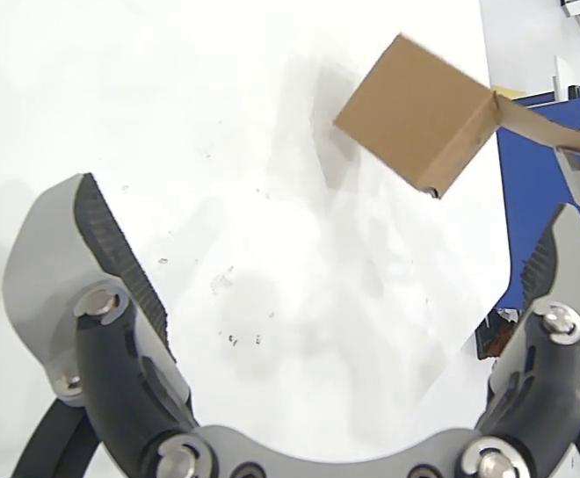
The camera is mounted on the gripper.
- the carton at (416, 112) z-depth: 0.284 m.
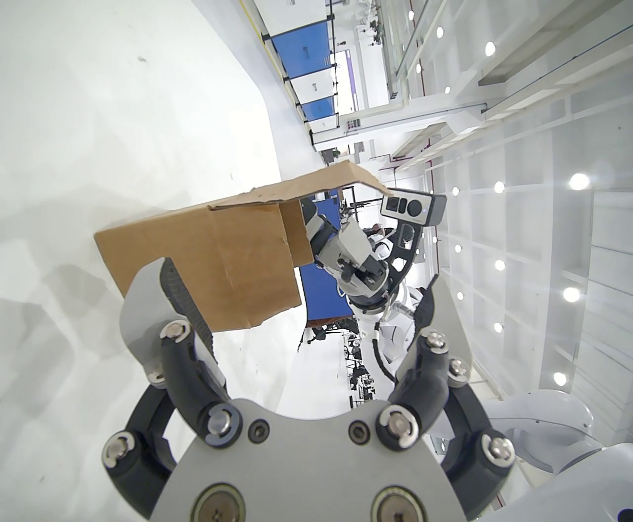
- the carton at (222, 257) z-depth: 0.132 m.
